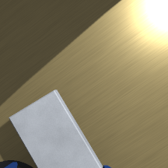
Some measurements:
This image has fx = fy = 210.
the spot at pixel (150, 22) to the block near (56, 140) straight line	6.0 inches
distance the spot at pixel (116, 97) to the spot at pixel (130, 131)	1.5 inches
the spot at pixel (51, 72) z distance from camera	8.9 inches
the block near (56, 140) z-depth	7.6 inches
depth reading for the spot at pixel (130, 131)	9.0 inches
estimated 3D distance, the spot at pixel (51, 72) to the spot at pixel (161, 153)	5.6 inches
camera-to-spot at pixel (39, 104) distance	7.6 inches
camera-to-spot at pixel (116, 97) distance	9.0 inches
